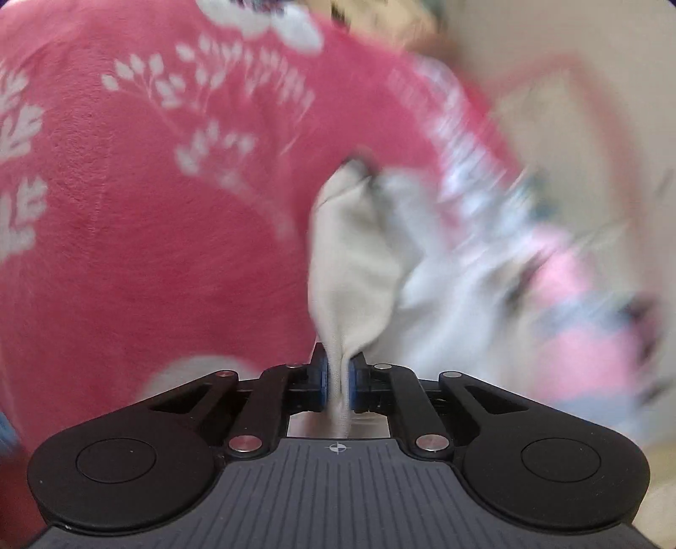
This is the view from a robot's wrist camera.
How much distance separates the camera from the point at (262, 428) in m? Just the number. 0.067
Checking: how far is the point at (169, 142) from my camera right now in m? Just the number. 0.159
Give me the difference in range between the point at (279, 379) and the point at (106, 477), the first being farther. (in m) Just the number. 0.053
